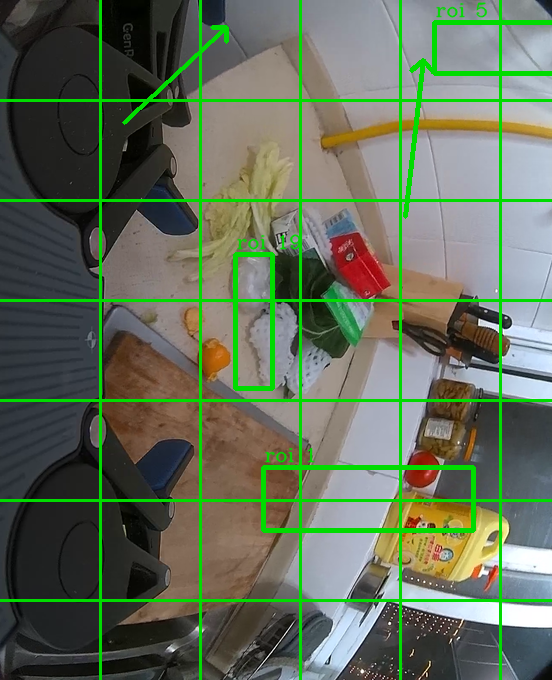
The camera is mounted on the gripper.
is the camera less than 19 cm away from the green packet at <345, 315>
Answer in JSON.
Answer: {"value": false}
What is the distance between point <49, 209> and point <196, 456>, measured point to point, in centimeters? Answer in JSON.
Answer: {"value_cm": 28.7}
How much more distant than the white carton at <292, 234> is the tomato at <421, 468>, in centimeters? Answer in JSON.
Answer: {"value_cm": 16.1}
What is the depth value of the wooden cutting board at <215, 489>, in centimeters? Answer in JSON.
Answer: {"value_cm": 32.0}
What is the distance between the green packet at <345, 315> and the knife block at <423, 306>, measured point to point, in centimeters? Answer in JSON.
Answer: {"value_cm": 25.8}
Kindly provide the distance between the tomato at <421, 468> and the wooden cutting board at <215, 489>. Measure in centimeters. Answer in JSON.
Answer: {"value_cm": 39.4}
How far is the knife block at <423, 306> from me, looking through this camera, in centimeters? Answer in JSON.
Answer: {"value_cm": 51.1}
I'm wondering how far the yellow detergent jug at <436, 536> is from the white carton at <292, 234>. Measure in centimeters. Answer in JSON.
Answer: {"value_cm": 51.9}
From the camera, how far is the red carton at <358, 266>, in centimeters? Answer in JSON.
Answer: {"value_cm": 33.3}
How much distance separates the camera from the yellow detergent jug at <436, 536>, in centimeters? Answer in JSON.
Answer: {"value_cm": 39.8}
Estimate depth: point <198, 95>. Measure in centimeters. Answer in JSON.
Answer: {"value_cm": 24.6}
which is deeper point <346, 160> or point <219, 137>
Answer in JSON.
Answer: {"value": "point <346, 160>"}
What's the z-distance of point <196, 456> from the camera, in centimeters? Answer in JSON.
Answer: {"value_cm": 29.2}
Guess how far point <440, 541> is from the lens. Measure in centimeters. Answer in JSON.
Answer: {"value_cm": 39.1}
